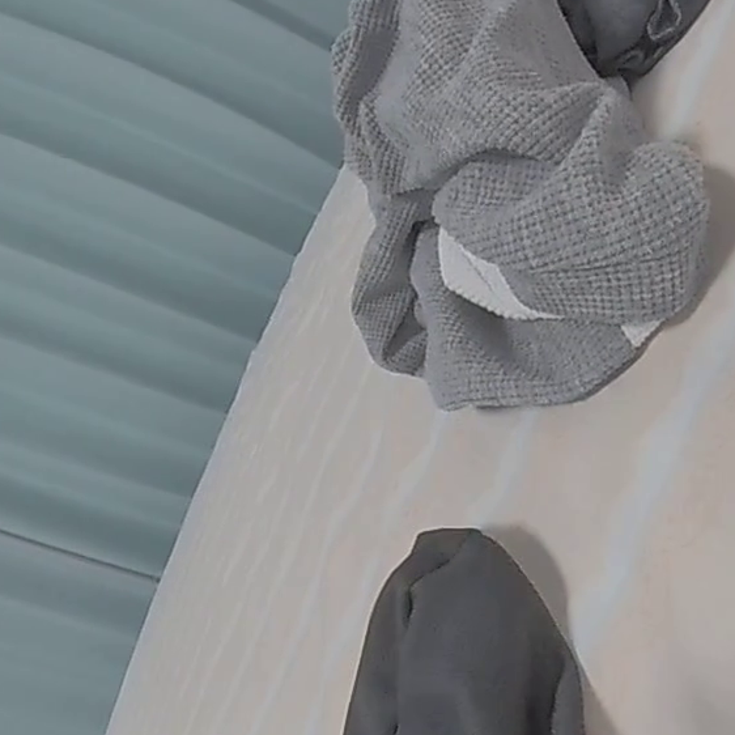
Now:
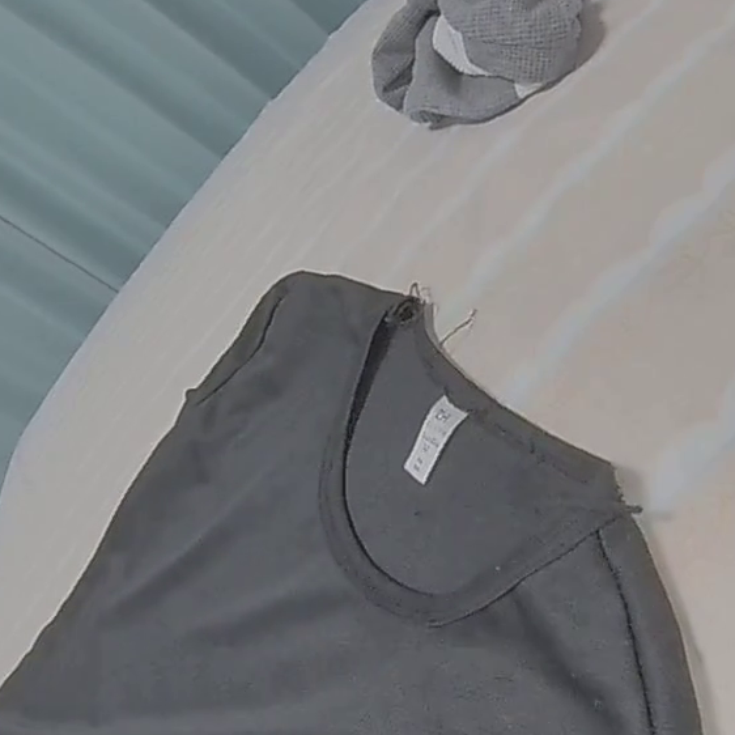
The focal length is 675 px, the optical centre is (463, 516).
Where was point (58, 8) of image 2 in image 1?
[7, 307]
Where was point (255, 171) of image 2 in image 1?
[254, 453]
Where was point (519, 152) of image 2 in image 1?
[706, 483]
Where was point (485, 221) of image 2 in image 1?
[705, 671]
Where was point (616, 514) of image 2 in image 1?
out of view
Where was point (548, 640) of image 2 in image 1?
out of view
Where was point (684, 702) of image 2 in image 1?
out of view
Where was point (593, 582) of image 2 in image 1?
out of view
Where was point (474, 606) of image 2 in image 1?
out of view
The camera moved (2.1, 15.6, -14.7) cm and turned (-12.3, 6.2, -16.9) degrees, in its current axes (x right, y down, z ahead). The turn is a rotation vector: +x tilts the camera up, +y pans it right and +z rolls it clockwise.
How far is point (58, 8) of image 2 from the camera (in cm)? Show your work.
Match in image 1: (7, 307)
Lens distortion: too large to triangulate
Estimated depth ≈ 105.8 cm
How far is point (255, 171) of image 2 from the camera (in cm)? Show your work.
Match in image 1: (254, 453)
Lens distortion: too large to triangulate
Estimated depth ≈ 78.3 cm
